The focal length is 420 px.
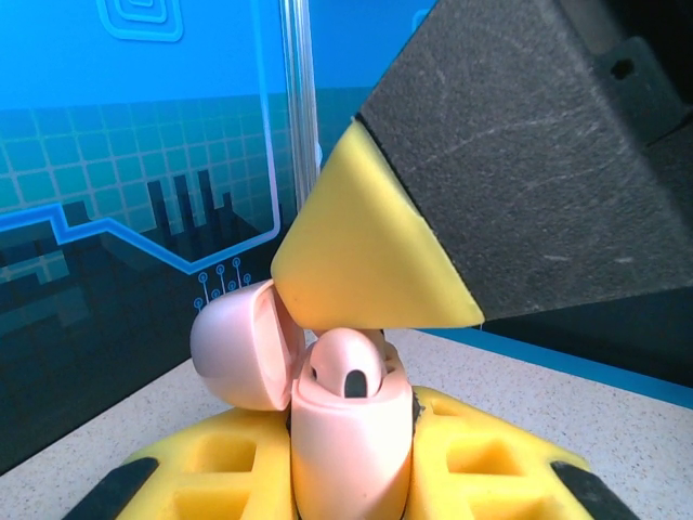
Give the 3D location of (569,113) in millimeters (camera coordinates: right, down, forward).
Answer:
(29, -19, 55)

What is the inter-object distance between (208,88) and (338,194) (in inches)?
26.23

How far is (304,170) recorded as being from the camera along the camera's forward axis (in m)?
0.828

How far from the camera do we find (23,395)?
1.654ft

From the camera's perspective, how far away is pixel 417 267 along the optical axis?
61 millimetres

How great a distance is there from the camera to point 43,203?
1.608ft

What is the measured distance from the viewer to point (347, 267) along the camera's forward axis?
0.227 ft

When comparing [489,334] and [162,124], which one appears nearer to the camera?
[162,124]

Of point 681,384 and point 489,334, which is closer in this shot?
point 681,384

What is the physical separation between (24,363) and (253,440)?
57.5 centimetres

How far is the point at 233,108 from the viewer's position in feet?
2.262

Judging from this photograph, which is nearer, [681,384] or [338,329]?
[338,329]

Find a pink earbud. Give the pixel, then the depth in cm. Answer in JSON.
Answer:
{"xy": [347, 369], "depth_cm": 6.7}

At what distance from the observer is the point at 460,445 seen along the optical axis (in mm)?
70

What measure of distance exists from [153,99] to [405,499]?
0.637m

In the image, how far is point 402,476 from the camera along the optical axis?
6.4 cm

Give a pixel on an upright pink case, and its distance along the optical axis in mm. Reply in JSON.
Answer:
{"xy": [348, 434], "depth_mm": 64}

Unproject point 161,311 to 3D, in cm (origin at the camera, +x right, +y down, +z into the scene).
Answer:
(-28.3, 8.0, 64.4)

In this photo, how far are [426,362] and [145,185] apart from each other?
0.491 meters
